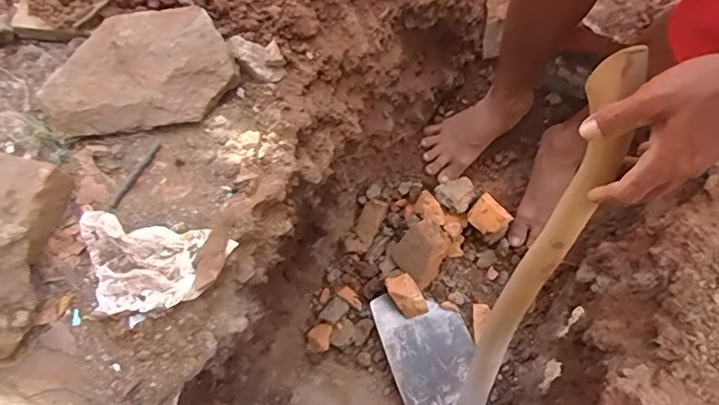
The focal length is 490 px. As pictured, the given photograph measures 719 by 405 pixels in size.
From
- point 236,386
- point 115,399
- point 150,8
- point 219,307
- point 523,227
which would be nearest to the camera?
point 115,399

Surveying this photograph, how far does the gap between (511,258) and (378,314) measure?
294mm

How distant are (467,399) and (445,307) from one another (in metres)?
0.214

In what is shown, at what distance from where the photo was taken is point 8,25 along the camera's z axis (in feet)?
2.095

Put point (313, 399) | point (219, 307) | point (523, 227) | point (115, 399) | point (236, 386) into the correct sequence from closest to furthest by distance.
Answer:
point (115, 399) < point (219, 307) < point (236, 386) < point (313, 399) < point (523, 227)

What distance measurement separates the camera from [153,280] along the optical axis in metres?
0.552

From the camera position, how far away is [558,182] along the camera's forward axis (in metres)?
0.897

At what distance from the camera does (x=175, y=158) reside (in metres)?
0.620

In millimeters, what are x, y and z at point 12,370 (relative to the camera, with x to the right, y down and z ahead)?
(-357, 173, 519)

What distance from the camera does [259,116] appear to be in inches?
26.24

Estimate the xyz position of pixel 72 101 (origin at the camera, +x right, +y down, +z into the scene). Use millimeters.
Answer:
(-340, -120, 599)

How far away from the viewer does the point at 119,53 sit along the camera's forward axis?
62.5 cm

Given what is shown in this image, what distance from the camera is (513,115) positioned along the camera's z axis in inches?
37.02

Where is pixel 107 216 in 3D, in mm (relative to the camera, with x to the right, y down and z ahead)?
(-293, 16, 585)

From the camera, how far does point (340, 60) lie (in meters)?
0.767

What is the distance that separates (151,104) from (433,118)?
0.565 meters

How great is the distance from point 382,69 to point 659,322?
0.562 metres

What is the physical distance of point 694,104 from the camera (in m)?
0.341

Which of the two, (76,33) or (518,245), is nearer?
(76,33)

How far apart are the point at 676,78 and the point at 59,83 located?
64.2 cm

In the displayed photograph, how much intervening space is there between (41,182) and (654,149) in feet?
1.961

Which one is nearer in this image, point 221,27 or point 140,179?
point 140,179
